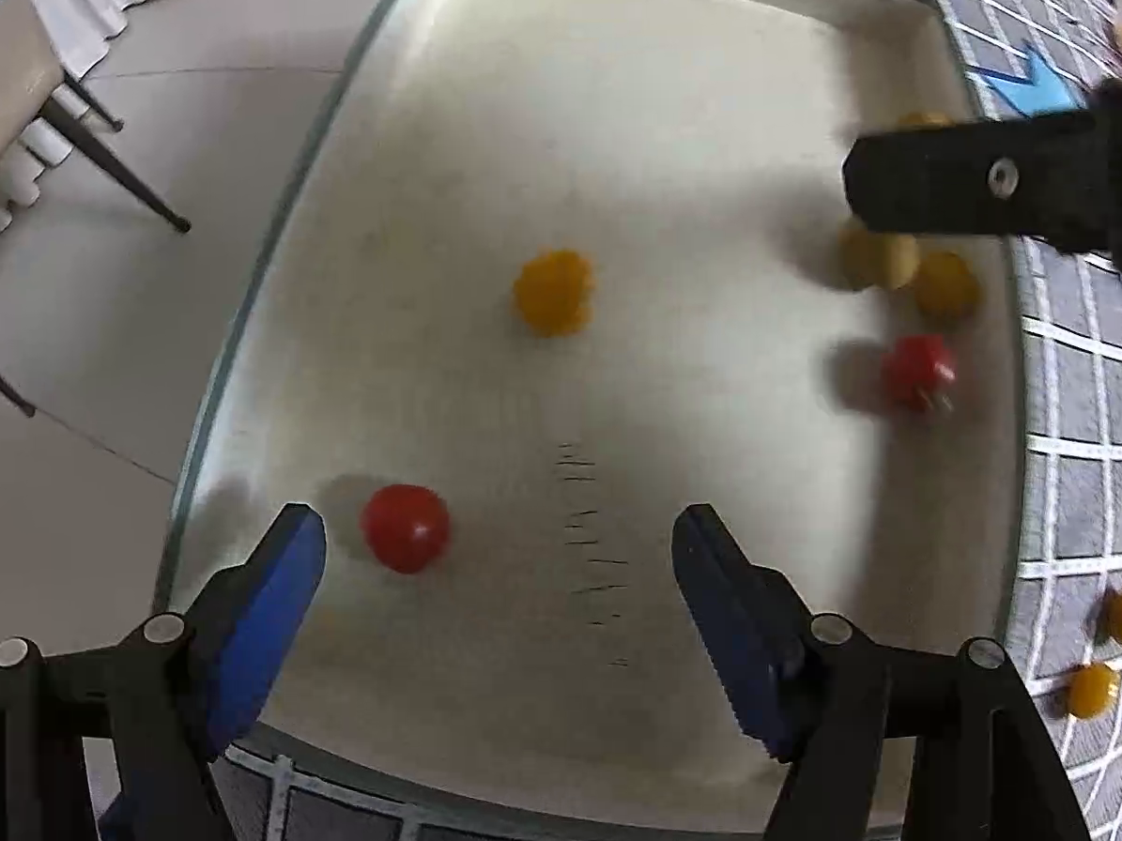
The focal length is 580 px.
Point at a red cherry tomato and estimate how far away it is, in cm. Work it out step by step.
Position in the image: (406, 521)
Endpoints: (378, 491), (434, 558)
Span in the image = √((434 − 378)² + (558 − 491)²) = 87 px
Physical span ≈ 2.0 cm
Depth = focal length × physical span ÷ span in the image = 580 × 2.0 ÷ 87 = 13.3 cm
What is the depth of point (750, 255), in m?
0.158
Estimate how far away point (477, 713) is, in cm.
12.8
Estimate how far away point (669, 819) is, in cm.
9.7
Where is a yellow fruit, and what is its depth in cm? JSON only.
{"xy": [948, 292], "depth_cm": 13.6}
